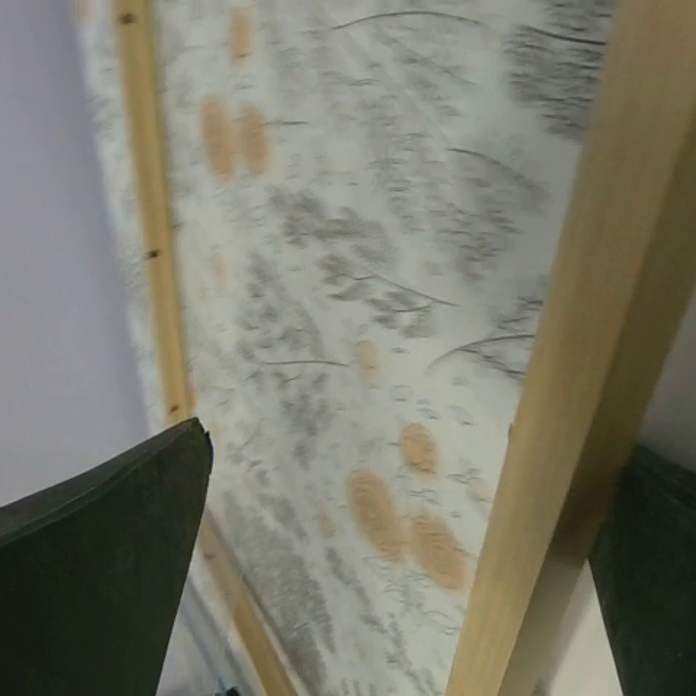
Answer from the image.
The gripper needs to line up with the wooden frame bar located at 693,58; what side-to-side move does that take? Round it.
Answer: right 5 centimeters
